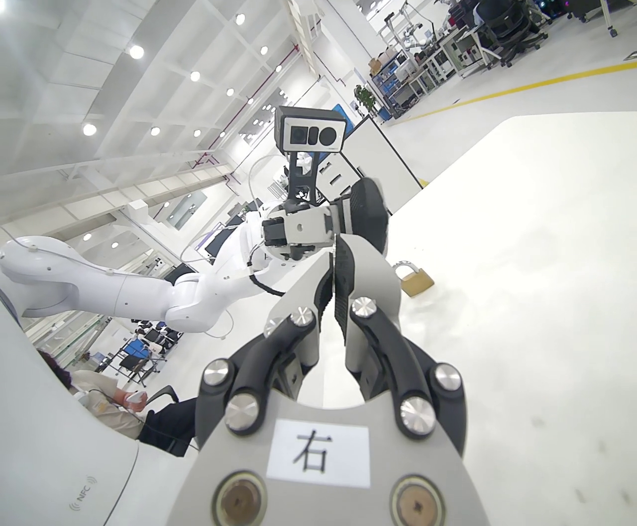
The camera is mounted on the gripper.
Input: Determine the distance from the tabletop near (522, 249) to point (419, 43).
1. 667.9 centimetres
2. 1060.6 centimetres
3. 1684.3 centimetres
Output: 1
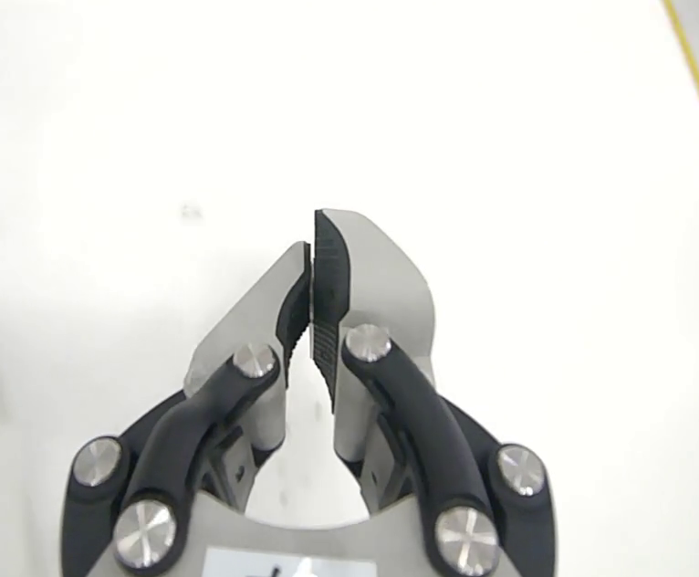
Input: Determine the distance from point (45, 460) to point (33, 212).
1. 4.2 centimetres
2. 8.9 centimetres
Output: 2
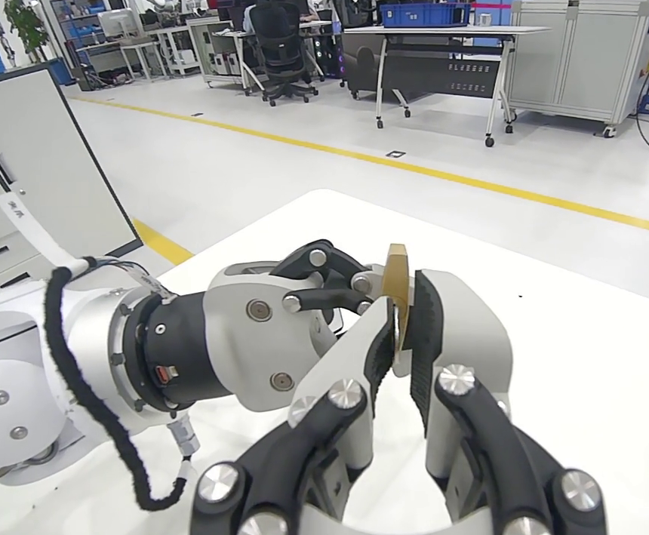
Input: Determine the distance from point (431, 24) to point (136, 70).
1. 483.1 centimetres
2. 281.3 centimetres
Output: 1
